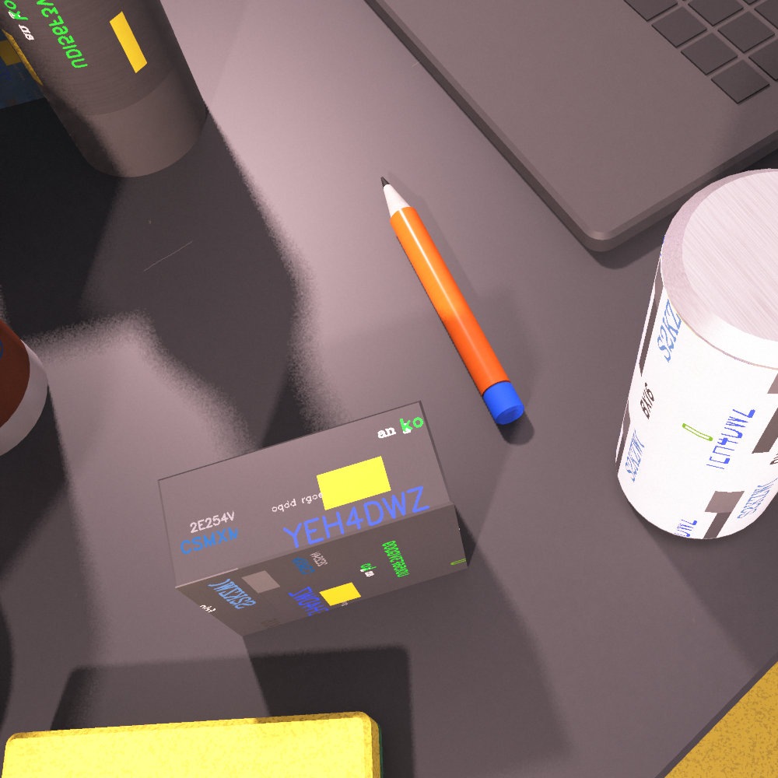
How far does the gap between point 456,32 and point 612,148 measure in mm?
92

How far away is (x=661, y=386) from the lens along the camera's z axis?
0.797ft

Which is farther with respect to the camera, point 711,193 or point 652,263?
point 652,263

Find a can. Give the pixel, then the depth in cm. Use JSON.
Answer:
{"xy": [709, 367], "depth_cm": 21.6}

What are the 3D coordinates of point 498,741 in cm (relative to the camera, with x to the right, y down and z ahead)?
(3.4, 11.1, 30.0)

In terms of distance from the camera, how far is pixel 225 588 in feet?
0.902

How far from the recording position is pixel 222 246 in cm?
39.7

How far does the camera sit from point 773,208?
0.215 m

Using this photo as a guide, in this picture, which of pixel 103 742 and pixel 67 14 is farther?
pixel 67 14

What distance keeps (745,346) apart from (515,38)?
9.86 inches

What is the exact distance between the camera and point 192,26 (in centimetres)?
45.5

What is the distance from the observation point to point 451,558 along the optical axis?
0.309 metres

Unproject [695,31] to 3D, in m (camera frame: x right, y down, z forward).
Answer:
(0.128, -0.149, 0.397)

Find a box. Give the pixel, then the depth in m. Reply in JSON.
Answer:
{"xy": [313, 522], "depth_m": 0.266}

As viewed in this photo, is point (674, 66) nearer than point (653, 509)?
No

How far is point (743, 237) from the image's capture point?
213 mm

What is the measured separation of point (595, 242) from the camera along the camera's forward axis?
365 millimetres

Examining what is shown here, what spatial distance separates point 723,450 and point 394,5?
27.3cm

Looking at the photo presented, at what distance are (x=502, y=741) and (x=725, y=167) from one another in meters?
0.229
